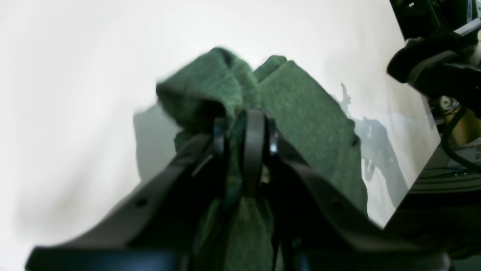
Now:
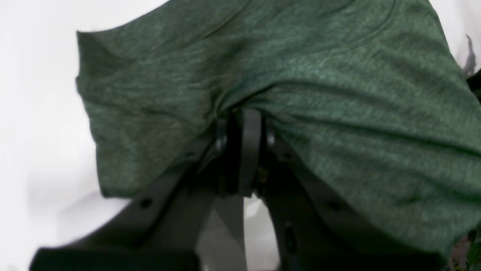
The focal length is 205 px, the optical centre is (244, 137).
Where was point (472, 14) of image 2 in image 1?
[342, 98]
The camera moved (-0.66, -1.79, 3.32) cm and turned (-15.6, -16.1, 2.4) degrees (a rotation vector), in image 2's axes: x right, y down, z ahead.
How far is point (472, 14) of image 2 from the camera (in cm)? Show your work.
In image 1: (342, 98)
Lens distortion: too large to triangulate
Depth ≈ 20.2 cm
